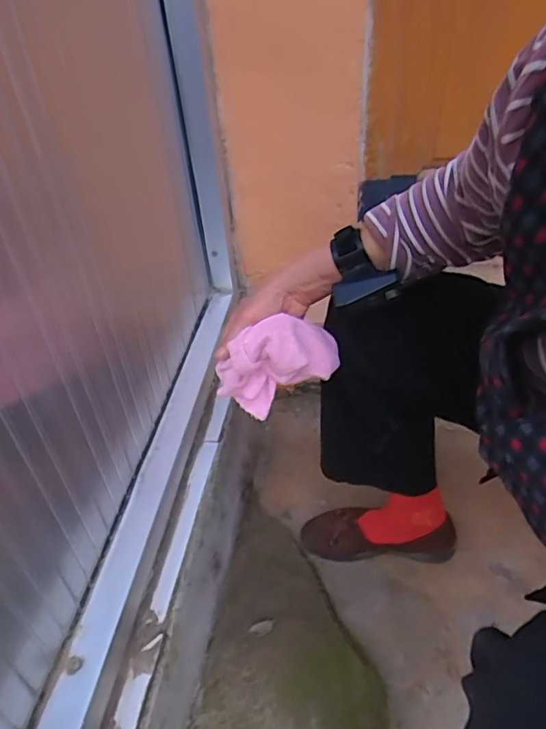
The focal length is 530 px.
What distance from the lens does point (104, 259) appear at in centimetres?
111.8

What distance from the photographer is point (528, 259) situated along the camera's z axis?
31.6 centimetres

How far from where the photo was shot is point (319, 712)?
0.66 m

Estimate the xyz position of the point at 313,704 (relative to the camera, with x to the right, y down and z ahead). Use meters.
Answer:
(0.050, 0.426, 0.668)

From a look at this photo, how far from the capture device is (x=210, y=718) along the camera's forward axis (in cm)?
65.4

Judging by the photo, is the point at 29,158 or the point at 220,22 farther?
the point at 29,158

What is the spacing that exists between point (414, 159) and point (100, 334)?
700mm

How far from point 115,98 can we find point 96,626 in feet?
2.64

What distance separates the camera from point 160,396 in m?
1.10

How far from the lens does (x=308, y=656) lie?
725 millimetres

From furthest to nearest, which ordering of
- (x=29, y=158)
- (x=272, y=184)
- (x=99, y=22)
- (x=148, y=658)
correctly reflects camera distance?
1. (x=272, y=184)
2. (x=29, y=158)
3. (x=99, y=22)
4. (x=148, y=658)

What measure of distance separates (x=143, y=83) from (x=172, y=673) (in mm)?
878

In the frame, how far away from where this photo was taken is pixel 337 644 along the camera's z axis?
752 millimetres

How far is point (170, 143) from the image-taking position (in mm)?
1036

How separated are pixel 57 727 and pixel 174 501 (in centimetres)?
27.9

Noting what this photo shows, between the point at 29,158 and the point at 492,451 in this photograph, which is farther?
the point at 29,158

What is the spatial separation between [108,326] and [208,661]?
65.8 cm

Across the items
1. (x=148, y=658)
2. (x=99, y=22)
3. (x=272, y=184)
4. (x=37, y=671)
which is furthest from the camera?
(x=272, y=184)

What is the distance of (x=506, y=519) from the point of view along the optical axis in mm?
885

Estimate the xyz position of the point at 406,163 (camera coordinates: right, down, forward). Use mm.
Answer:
(252, -381, 1011)

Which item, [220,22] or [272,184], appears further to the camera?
[272,184]

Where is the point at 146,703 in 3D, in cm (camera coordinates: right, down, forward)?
(-12.7, 33.8, 53.3)

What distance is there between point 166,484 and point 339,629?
0.34 metres
